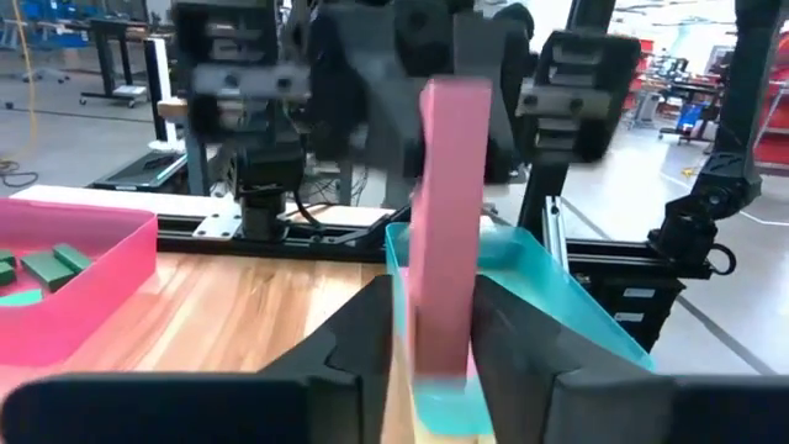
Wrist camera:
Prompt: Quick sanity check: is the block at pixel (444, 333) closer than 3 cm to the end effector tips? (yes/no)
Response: yes

